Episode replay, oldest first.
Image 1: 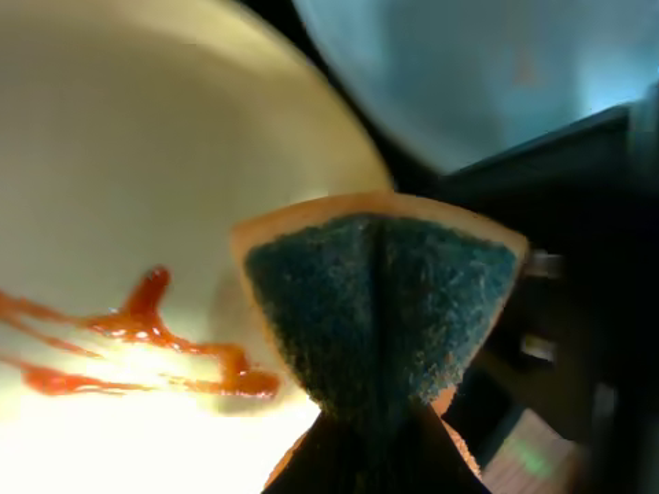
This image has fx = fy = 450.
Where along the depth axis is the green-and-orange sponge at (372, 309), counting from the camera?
8.0 cm
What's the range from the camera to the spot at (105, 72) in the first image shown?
10.2 cm
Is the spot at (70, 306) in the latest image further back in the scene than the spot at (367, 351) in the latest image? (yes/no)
Yes
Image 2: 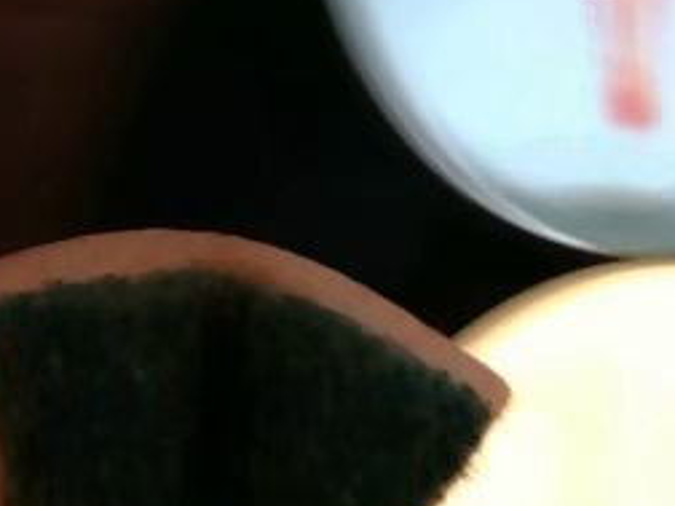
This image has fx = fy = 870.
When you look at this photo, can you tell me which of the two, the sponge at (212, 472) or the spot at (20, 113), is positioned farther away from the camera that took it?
The spot at (20, 113)
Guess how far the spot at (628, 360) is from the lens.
24.2 cm
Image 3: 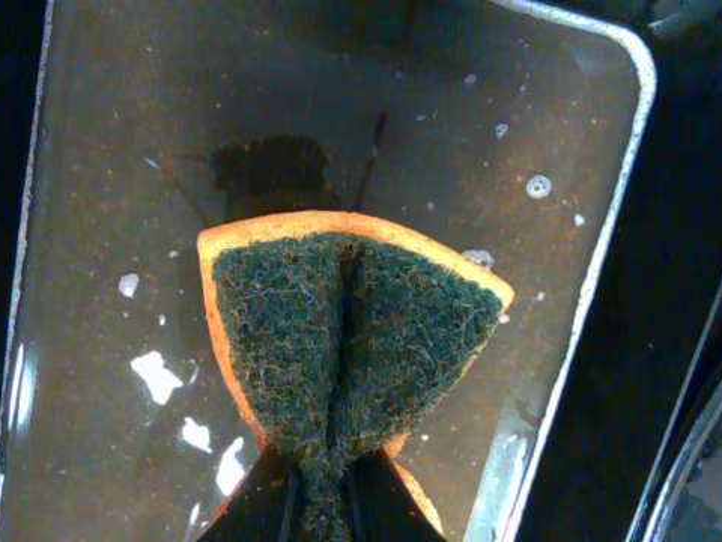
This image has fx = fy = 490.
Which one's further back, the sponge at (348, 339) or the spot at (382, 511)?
The sponge at (348, 339)
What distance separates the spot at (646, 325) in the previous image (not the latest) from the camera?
24.1 cm
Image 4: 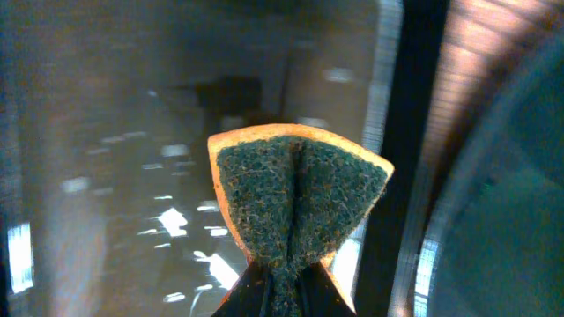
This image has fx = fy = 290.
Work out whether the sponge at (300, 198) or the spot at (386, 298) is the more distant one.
The spot at (386, 298)
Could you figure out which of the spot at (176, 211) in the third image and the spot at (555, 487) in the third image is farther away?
The spot at (555, 487) in the third image
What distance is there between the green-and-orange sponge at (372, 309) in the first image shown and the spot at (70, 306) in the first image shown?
7.4 cm
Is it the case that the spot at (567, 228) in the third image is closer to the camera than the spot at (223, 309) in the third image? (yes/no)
No
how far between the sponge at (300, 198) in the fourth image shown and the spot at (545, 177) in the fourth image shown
19.6 cm
